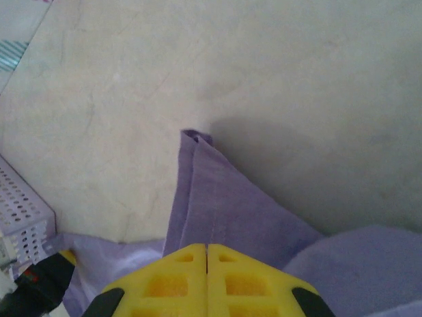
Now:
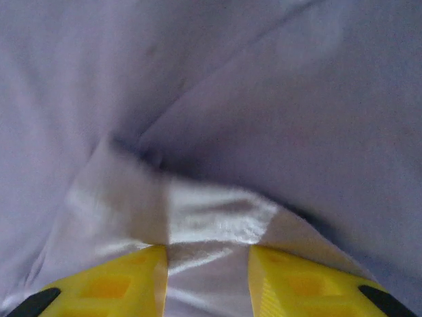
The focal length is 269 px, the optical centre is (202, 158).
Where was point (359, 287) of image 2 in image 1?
on the gripper
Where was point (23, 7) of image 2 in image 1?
out of view
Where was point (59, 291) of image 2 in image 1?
on the gripper
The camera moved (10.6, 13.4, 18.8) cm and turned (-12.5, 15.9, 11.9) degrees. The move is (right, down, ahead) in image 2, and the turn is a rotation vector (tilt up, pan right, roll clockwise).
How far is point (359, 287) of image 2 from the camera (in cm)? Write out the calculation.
In image 1: it moves with the camera, so can't triangulate
Estimated depth ≈ 6.2 cm
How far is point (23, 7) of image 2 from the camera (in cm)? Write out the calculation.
In image 1: out of view, so can't triangulate
Estimated depth ≈ 7.5 cm
